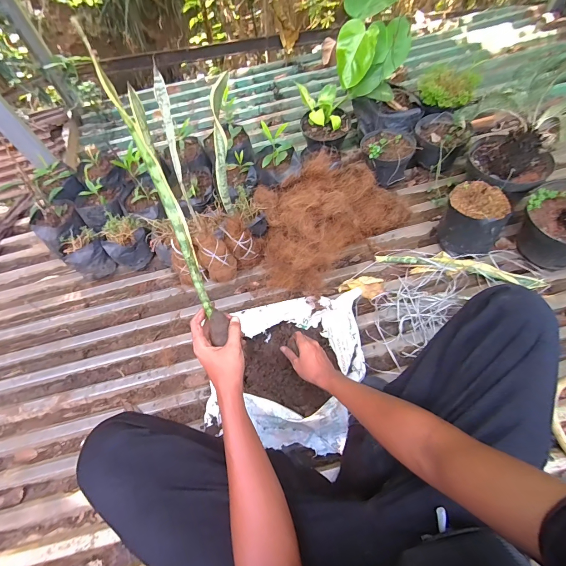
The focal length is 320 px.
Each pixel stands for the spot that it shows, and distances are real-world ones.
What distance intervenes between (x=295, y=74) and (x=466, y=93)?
30.24 inches

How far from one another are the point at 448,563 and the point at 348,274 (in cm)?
67.7

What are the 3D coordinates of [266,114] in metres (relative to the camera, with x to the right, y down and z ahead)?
(-0.072, -0.735, 1.398)

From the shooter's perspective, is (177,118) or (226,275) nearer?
(226,275)

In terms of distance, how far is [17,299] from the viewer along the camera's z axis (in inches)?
41.41

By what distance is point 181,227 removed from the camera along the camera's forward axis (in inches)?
19.65

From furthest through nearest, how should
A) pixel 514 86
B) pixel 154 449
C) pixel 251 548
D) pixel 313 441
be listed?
1. pixel 514 86
2. pixel 313 441
3. pixel 154 449
4. pixel 251 548

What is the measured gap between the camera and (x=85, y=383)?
35.08 inches

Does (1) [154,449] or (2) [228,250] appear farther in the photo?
(2) [228,250]

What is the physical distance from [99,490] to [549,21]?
242.4 cm

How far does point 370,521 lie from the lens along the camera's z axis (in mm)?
472

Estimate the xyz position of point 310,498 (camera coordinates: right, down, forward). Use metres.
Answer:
(0.047, 0.366, 0.542)

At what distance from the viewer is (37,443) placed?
2.680 ft

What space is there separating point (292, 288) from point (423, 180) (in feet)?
2.00

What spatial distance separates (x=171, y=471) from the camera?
46.1 centimetres

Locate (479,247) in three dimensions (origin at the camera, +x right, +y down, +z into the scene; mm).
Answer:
(532, -95, 869)

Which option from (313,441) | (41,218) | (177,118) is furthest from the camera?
(177,118)

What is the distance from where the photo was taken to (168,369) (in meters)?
0.88

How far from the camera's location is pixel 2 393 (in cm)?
89.1

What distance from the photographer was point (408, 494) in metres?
0.47

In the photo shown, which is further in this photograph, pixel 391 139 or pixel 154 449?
pixel 391 139

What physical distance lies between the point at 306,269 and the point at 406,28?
0.73 m

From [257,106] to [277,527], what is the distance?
4.826 feet
